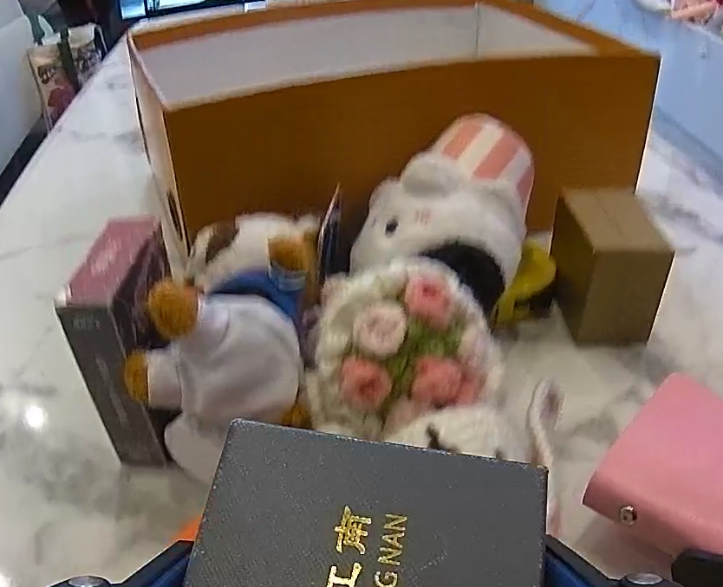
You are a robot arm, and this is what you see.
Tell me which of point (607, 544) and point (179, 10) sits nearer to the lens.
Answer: Point (607, 544).
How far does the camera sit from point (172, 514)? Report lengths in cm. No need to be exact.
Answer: 23cm.
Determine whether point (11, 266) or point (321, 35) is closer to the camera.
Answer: Point (11, 266).
